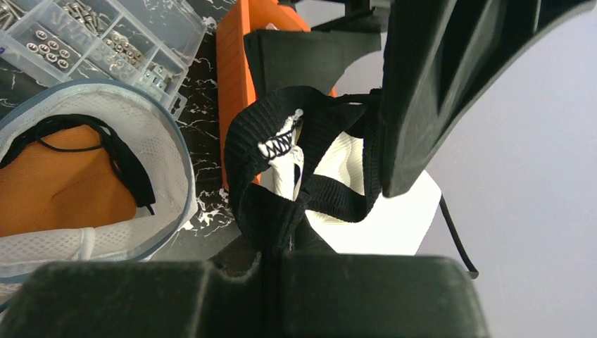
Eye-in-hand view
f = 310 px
### i need the depth for the spot at pixel column 549, row 184
Maybe 22.4in.

### How far does the camera sit from the spot at pixel column 561, row 95?
The spot at pixel column 561, row 95 sits about 21.5in away.

### Order the spot at pixel column 182, row 124 and the spot at pixel column 479, row 234 by distance to the camera: which is closest?
The spot at pixel column 182, row 124 is closer.

### Based on this photo, what's the distance between the spot at pixel column 203, row 116 and the spot at pixel column 561, row 95?
About 24.9in, straight-line.

### I need to know if the spot at pixel column 55, row 255 is closer than 5.1in to the camera. Yes or no?
No

